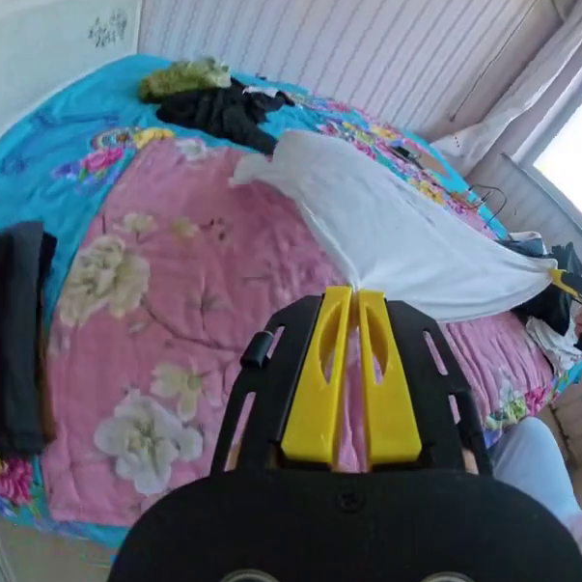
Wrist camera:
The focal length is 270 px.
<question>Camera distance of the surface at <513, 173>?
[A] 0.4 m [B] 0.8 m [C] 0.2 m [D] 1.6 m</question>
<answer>D</answer>
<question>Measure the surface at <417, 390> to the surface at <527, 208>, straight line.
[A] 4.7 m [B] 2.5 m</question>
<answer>B</answer>
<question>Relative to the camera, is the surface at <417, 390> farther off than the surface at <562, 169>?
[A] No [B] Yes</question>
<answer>A</answer>
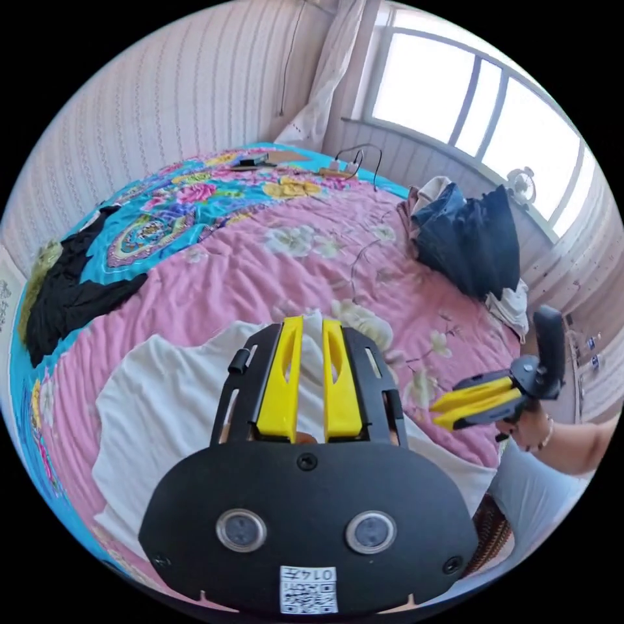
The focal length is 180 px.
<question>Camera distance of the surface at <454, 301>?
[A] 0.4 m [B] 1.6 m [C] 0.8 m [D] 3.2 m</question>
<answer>A</answer>
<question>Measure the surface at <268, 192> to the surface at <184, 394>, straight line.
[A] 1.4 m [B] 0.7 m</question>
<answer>B</answer>
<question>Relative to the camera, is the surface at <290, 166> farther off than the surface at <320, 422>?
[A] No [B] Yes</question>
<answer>B</answer>
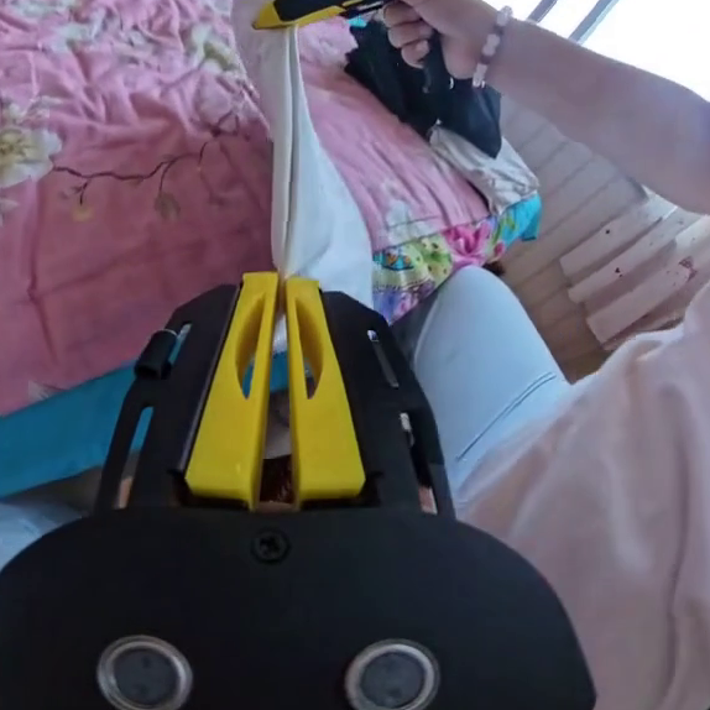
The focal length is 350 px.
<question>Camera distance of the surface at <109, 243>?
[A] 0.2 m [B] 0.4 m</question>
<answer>A</answer>
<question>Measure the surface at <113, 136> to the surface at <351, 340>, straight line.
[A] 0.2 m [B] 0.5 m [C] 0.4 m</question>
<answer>C</answer>
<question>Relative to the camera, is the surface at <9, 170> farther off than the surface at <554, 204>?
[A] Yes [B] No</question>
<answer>B</answer>
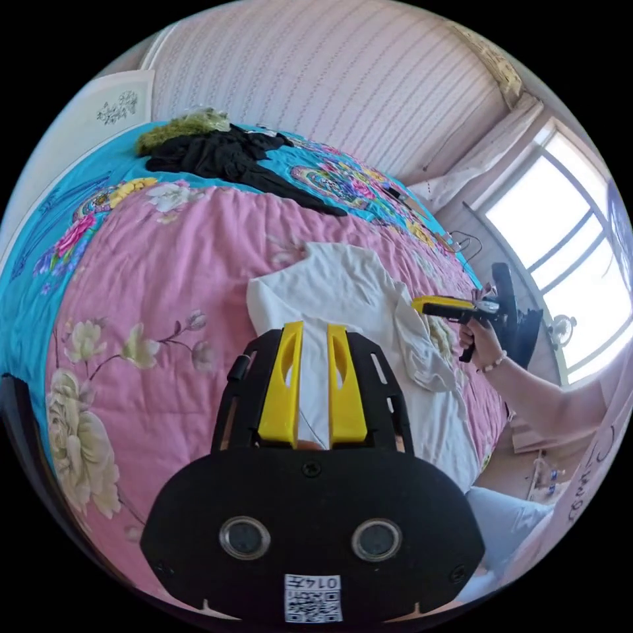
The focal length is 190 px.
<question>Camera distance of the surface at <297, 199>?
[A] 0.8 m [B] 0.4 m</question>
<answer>B</answer>
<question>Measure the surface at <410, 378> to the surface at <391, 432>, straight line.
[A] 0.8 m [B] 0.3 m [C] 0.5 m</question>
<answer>B</answer>
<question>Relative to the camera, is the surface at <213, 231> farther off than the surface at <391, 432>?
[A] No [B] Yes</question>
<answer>B</answer>
